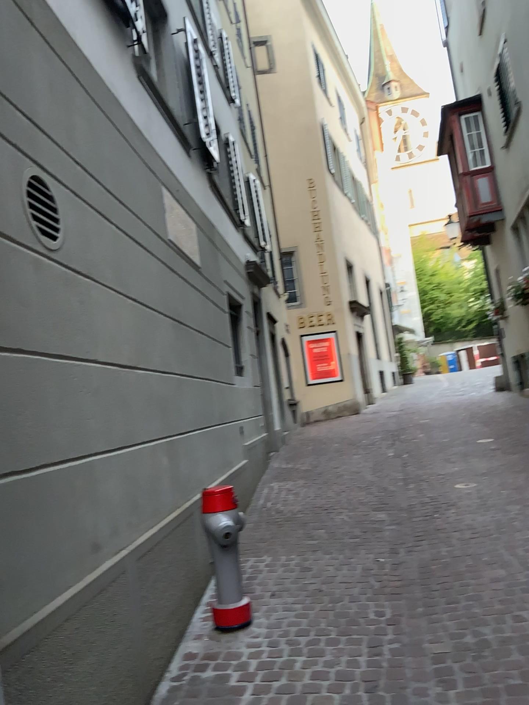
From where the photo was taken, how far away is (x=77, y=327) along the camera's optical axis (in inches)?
102

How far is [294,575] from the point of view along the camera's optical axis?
396cm

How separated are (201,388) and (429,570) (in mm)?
2212

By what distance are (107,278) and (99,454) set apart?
3.19 feet

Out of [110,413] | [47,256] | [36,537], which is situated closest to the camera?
[36,537]

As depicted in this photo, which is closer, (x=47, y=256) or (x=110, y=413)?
(x=47, y=256)

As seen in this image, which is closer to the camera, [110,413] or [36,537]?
[36,537]

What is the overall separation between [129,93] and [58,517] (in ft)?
10.2

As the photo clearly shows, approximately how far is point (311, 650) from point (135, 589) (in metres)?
0.95

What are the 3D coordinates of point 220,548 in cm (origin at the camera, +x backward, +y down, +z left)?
(-331, 111, 25)

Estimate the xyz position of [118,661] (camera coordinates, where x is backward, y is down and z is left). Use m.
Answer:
(-2.39, 1.26, 0.60)

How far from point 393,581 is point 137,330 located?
221cm

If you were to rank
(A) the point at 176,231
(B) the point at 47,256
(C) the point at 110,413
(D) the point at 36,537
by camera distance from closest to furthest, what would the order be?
(D) the point at 36,537 → (B) the point at 47,256 → (C) the point at 110,413 → (A) the point at 176,231

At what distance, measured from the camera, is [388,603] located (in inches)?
133

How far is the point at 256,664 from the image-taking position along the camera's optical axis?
287 centimetres

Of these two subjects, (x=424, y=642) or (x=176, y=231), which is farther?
(x=176, y=231)

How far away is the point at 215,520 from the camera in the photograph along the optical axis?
3281 mm

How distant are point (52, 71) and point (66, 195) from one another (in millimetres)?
608

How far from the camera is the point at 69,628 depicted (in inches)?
79.4

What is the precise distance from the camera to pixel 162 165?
465cm

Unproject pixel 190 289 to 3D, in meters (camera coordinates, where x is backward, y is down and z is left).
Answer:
(-4.94, -0.51, 0.63)

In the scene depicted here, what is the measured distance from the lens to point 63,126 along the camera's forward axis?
2.80m

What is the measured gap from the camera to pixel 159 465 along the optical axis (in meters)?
3.45
